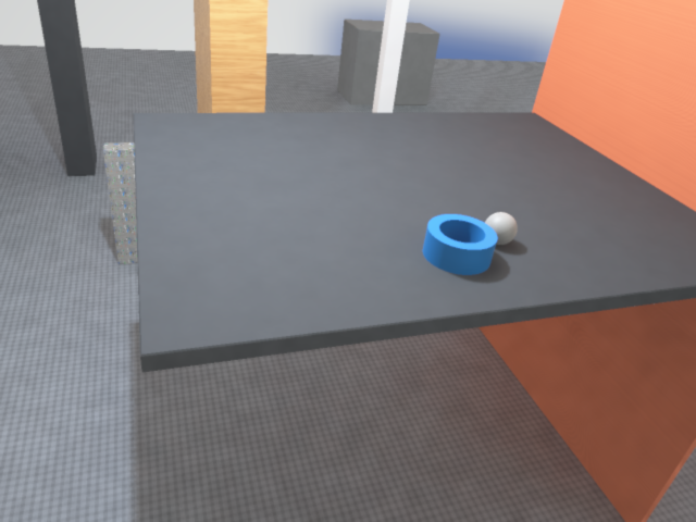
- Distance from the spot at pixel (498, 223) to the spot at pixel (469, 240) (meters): 0.057
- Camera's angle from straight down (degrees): 57
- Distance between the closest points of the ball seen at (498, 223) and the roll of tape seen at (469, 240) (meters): 0.014
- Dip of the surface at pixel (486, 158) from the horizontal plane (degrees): 0
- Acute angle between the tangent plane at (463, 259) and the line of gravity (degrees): 0
